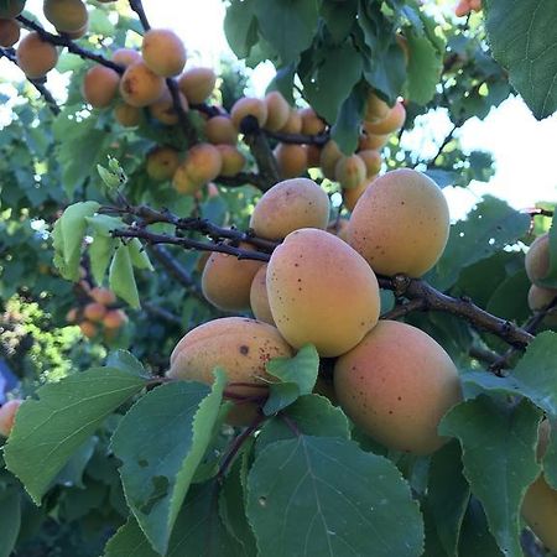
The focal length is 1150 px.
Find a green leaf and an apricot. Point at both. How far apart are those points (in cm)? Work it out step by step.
Green leaf: pixel (63, 422), depth ≈ 41.5 cm
Apricot: pixel (397, 386), depth ≈ 42.3 cm
Offset across the image ≈ 12.2 cm
Depth offset = 42.3 − 41.5 = 0.8 cm
Total distance = √(offset across the image² + depth offset²) = √(12.2² + 0.8²) = 12.2 cm
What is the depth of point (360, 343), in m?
0.44
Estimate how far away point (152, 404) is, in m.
0.40
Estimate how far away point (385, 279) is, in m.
0.47
